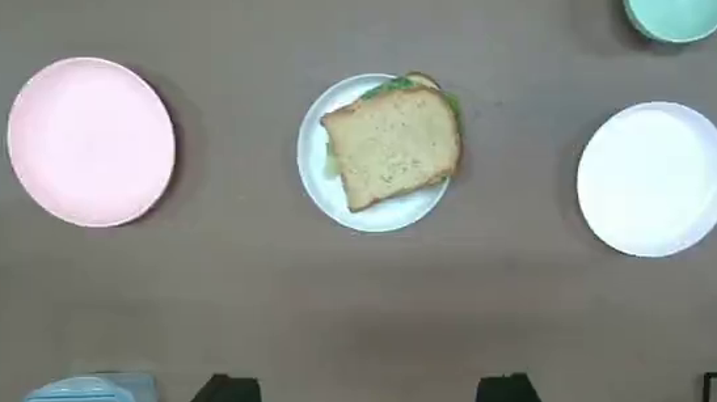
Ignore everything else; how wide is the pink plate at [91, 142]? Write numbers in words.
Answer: Twenty centimetres
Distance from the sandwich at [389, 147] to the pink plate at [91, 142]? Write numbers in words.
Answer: Thirty-eight centimetres
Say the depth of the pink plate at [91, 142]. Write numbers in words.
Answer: Sixty-two centimetres
